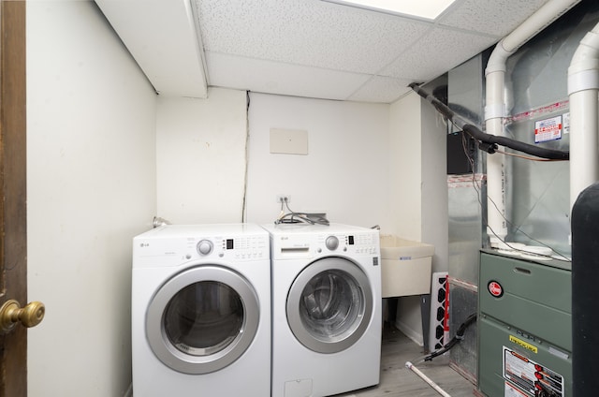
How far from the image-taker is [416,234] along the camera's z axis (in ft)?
7.02

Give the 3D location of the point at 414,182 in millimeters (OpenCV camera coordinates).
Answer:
(979, -140, 2172)

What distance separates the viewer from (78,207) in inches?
38.5

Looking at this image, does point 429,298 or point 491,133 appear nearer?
point 491,133

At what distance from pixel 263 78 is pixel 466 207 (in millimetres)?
1709

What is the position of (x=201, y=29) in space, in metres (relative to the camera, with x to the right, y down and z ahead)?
(-0.53, -0.91, 1.37)

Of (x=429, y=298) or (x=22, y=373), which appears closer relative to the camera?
(x=22, y=373)

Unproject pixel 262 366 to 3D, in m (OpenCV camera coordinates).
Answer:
(-0.20, 0.89, 1.34)

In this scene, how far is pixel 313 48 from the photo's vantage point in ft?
5.02

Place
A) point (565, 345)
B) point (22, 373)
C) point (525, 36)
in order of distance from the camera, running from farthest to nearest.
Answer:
point (525, 36)
point (565, 345)
point (22, 373)

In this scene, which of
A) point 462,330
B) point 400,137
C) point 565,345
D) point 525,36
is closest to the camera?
point 565,345

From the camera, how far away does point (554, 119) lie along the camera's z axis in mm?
1290

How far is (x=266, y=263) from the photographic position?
53.3 inches

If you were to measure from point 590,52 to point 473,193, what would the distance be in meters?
0.82

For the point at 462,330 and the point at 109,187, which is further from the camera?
the point at 462,330

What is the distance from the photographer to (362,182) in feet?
7.94

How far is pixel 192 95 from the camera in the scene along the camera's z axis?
2012mm

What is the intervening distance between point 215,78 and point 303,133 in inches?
32.7

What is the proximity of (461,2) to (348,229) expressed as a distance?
1.25m

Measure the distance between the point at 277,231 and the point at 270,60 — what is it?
3.69ft

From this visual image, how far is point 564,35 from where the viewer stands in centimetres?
126

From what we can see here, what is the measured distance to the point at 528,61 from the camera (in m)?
1.42

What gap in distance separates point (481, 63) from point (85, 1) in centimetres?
208
